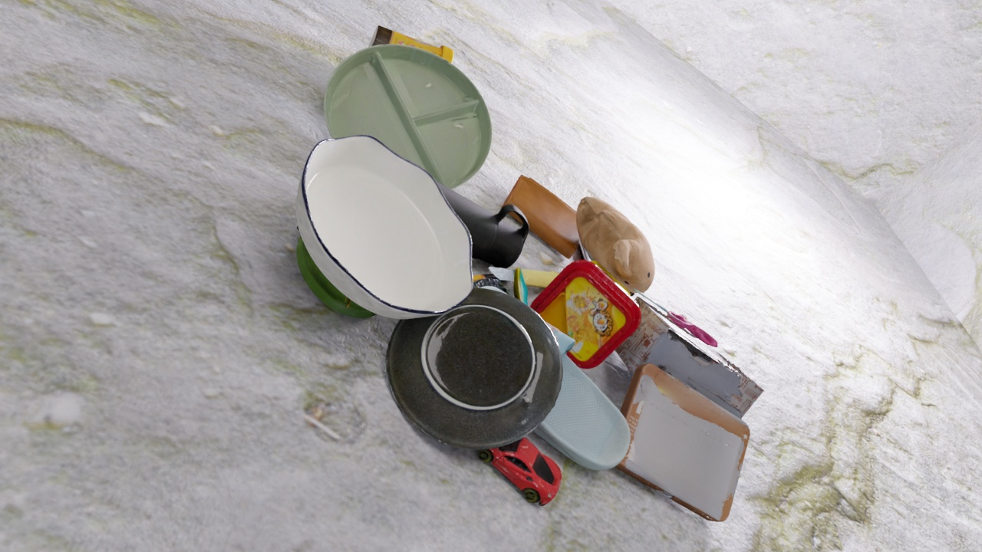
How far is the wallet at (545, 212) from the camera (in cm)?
109.7
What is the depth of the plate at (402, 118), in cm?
94.1
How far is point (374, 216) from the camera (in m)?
0.672
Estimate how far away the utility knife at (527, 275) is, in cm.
93.7
